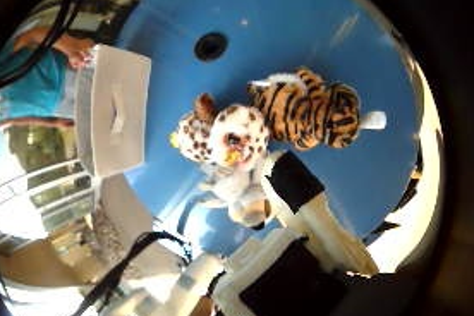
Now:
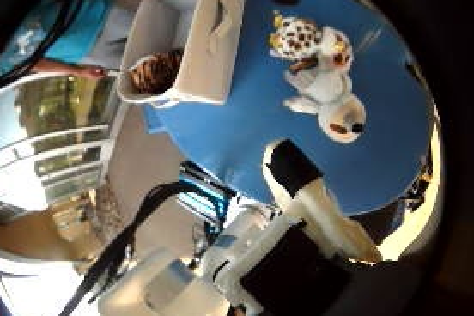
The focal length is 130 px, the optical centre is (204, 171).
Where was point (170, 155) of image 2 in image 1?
hidden
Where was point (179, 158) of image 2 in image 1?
hidden
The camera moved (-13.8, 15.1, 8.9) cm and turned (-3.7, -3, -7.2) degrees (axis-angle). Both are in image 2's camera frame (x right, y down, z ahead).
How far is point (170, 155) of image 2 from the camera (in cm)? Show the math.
Same point in image 1: hidden, so can't triangulate
Depth ≈ 157.9 cm
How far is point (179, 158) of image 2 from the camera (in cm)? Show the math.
Same point in image 1: hidden, so can't triangulate
Depth ≈ 151.0 cm
